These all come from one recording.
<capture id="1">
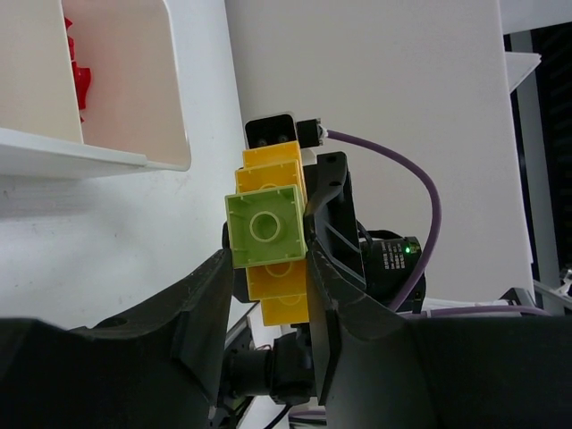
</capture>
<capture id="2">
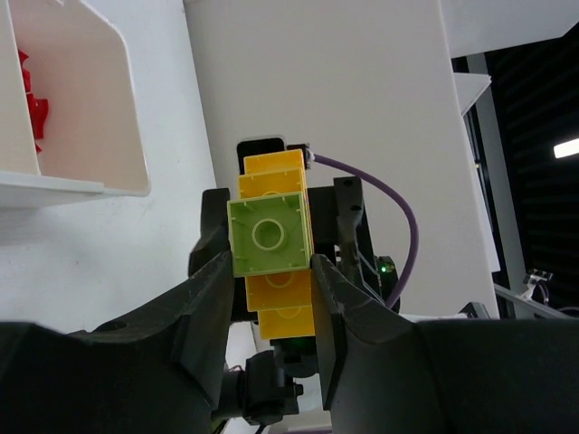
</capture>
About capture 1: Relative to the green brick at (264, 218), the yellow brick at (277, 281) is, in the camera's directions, 0.01 m to the right, 0.03 m down and 0.02 m forward.
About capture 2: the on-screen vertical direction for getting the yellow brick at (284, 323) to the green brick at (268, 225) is up
